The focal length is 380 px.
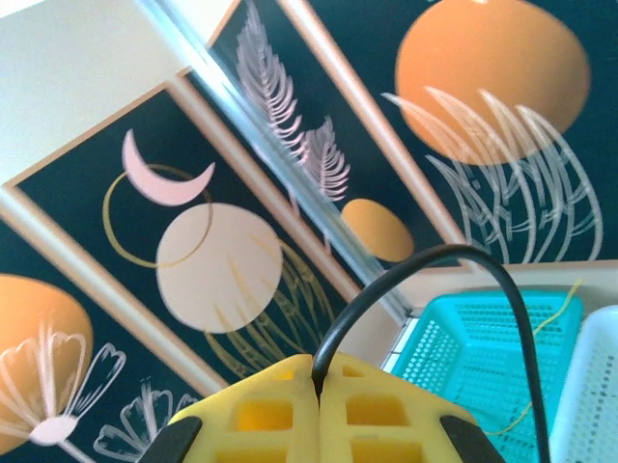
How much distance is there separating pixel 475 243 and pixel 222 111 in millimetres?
552

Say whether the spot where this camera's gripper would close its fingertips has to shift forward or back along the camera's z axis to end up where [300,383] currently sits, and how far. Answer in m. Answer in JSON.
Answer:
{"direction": "back", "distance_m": 0.018}

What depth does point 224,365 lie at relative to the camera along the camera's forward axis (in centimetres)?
72.9

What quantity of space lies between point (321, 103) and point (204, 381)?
54.6 centimetres

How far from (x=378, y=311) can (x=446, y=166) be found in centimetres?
45.7

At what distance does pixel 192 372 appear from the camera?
2.281 ft

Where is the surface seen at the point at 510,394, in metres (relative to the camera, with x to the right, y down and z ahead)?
(0.317, 0.251, 0.594)

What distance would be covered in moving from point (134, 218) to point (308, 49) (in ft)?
1.34

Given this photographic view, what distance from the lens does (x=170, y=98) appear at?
0.72m

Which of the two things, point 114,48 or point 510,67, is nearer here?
point 510,67

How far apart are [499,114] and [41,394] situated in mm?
767

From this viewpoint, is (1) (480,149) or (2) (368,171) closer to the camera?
(1) (480,149)

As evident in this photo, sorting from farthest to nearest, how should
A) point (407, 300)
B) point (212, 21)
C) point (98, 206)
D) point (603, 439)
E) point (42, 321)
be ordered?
point (407, 300) → point (212, 21) → point (98, 206) → point (42, 321) → point (603, 439)

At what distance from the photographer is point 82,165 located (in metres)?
0.63

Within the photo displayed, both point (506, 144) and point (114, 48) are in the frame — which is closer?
point (506, 144)

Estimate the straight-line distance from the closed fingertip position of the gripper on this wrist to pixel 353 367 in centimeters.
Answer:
1.5

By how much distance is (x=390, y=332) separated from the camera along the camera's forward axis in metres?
0.95

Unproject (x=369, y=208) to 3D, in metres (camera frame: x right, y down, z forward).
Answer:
(0.125, -0.055, 0.788)

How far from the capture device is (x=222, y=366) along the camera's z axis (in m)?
0.73

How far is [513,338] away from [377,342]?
34.1cm

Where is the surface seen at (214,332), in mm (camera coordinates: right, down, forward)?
(-179, 184, 725)

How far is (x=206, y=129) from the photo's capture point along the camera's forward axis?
2.476ft

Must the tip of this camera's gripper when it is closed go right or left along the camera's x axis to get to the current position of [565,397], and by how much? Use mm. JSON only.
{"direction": "right", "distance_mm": 298}

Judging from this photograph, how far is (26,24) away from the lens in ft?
2.00

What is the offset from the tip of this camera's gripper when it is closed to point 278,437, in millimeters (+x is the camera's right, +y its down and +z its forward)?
(-7, -3, -34)

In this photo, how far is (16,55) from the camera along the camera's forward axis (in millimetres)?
597

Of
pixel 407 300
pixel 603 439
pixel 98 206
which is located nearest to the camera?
pixel 603 439
